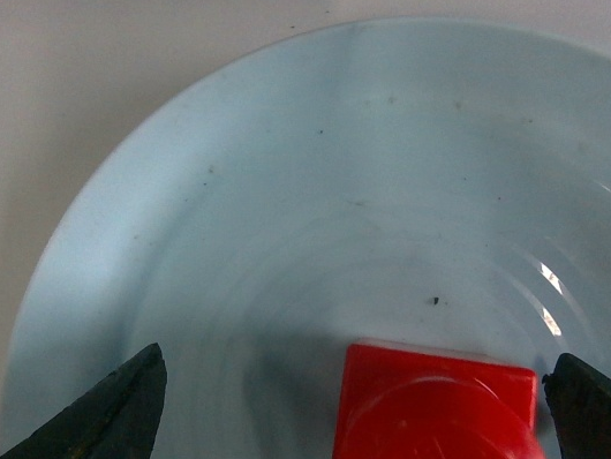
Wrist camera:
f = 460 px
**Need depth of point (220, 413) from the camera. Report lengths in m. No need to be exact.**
about 0.11 meters

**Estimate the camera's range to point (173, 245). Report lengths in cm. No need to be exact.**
about 12 centimeters

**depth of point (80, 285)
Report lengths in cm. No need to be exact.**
about 11 centimeters

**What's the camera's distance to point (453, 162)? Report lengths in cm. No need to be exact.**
about 11 centimeters

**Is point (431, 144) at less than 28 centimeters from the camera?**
yes

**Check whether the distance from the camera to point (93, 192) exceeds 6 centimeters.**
yes

